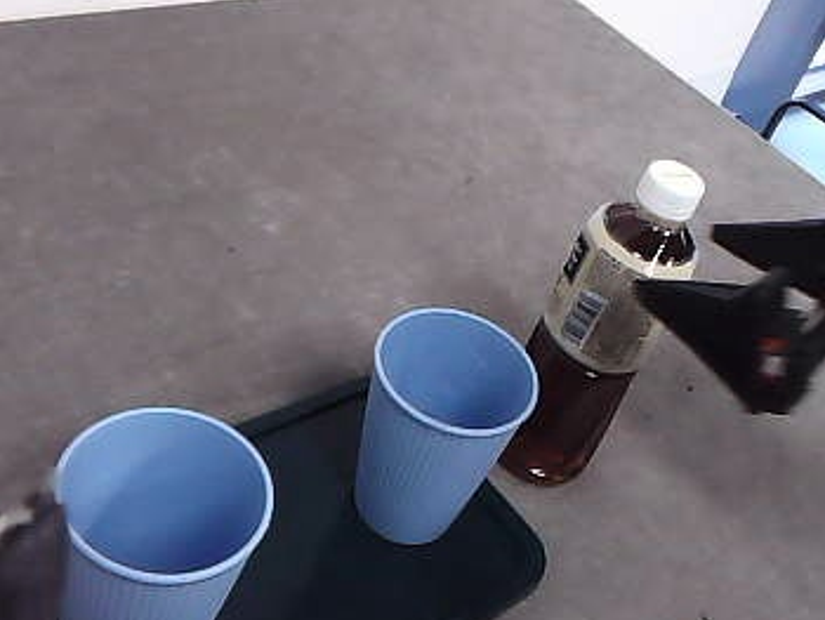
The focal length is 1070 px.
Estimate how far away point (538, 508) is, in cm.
62.5
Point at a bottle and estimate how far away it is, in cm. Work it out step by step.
Location: (588, 343)
Endpoints: (553, 295), (646, 345)
Size in pixels = √((646 - 553)² + (345 - 295)²) = 106 px
Physical size ≈ 5.7 cm
Depth = focal length × physical size / size in pixels = 1070 × 5.7 / 106 = 57.5 cm
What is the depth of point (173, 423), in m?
0.451
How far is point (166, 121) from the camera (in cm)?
80.1
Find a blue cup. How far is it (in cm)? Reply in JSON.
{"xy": [163, 489], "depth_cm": 46.3}
